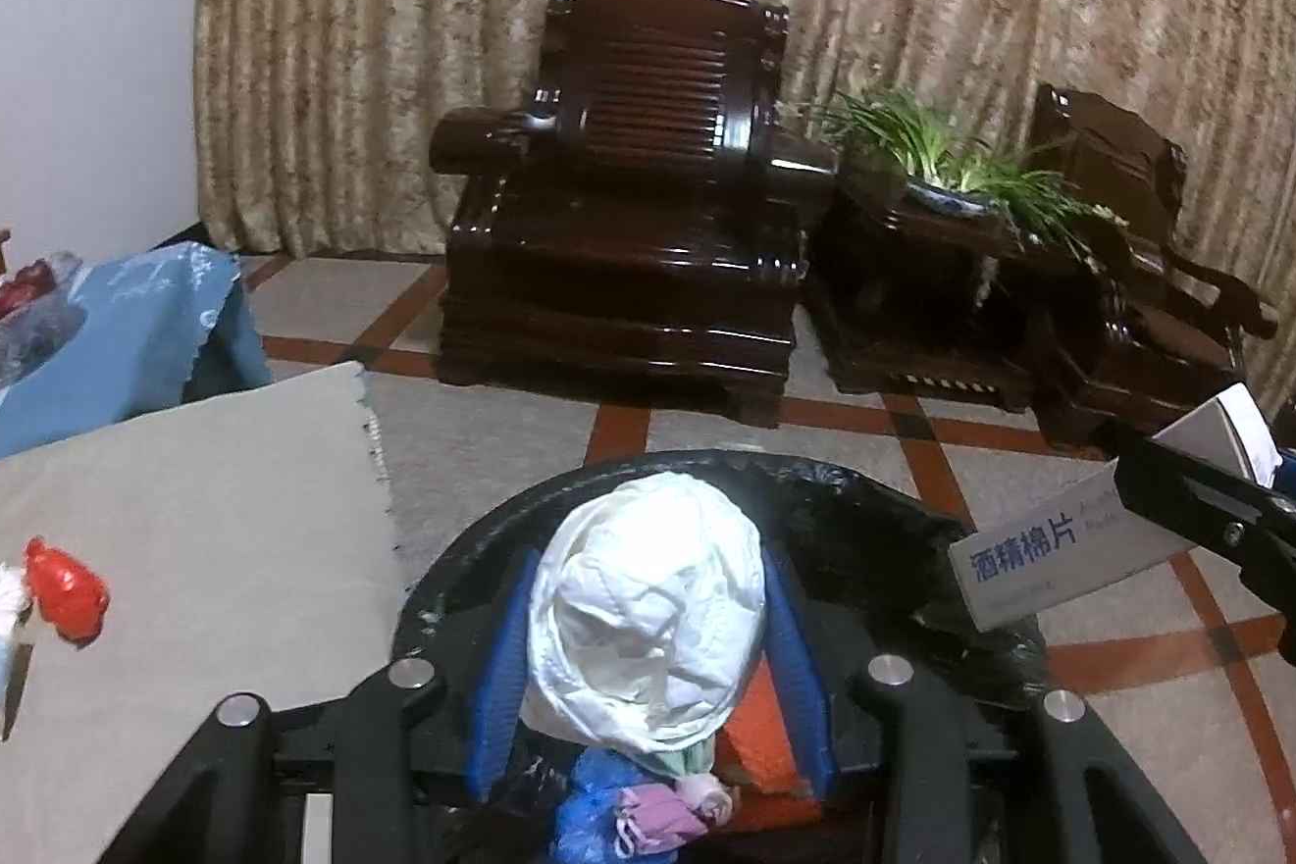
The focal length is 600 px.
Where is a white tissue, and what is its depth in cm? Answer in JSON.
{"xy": [646, 603], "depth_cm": 9.7}
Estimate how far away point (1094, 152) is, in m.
1.45
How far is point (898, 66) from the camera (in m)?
1.53
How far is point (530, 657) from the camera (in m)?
0.10
